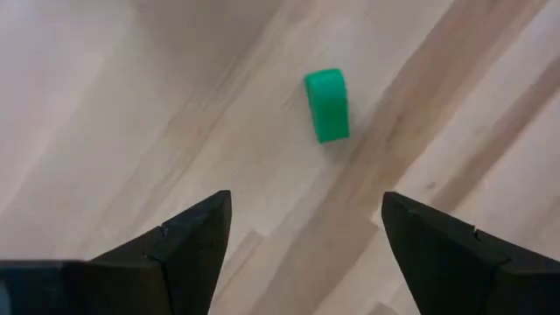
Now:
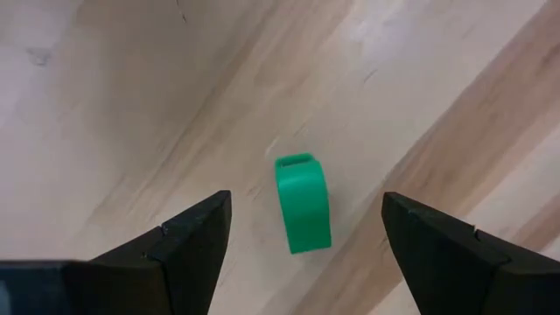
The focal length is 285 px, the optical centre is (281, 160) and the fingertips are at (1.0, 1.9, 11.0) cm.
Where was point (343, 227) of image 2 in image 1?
[358, 126]
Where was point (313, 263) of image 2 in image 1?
[333, 164]
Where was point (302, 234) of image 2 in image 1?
[326, 127]
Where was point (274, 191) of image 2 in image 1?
[304, 98]
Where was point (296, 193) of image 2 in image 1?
[323, 85]
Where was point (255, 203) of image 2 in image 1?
[289, 111]
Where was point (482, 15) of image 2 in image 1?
out of view
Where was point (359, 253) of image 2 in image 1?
[369, 152]
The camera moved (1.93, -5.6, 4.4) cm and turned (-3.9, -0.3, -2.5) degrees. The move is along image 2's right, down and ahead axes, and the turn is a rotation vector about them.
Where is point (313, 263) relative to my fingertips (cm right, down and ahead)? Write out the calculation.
Match in image 1: (333, 164)
Lens distortion: small
Corrected for the turn = (333, 164) rotated by (3.9, 0.3, 2.5) degrees = (335, 147)
Shift in y = 147 − 263 = -116 px
Pixels from centre = 147 − 160 = -13 px
Depth = (focal length × move down − pixels from centre × move ahead) ÷ shift = (285 × (-5.6) − (-13) × 4.4) ÷ (-116) = (-1596 − (-57.2)) ÷ (-116) = -1538.8 ÷ (-116) = 13.3 cm
Right of the camera = (x − centre x) × depth ÷ focal length = (313 − 281) × 13.3 ÷ 285 = 1.5 cm
Down from the camera = (y − centre y) × depth ÷ focal length = (263 − 160) × 13.3 ÷ 285 = 4.8 cm
Offset = (right, down, depth) − fingertips = (1.5, 4.8, 13.3) − (1.0, 1.9, 11.0) = (0.5, 2.9, 2.3) cm
Between the fingers? no
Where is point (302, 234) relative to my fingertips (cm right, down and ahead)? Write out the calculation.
Match in image 1: (326, 127)
Lens distortion: small
Corrected for the turn = (326, 127) rotated by (3.9, 0.3, 2.5) degrees = (330, 109)
Shift in y = 109 − 234 = -125 px
Pixels from centre = 109 − 160 = -51 px
Depth = (focal length × move down − pixels from centre × move ahead) ÷ shift = (285 × (-5.6) − (-51) × 4.4) ÷ (-125) = (-1596 − (-224.4)) ÷ (-125) = -1371.6 ÷ (-125) = 11.0 cm
Right of the camera = (x − centre x) × depth ÷ focal length = (302 − 281) × 11.0 ÷ 285 = 0.8 cm
Down from the camera = (y − centre y) × depth ÷ focal length = (234 − 160) × 11.0 ÷ 285 = 2.9 cm
Offset = (right, down, depth) − fingertips = (0.8, 2.9, 11.0) − (1.0, 1.9, 11.0) = (-0.2, 1.0, 0.0) cm
Between the fingers? yes
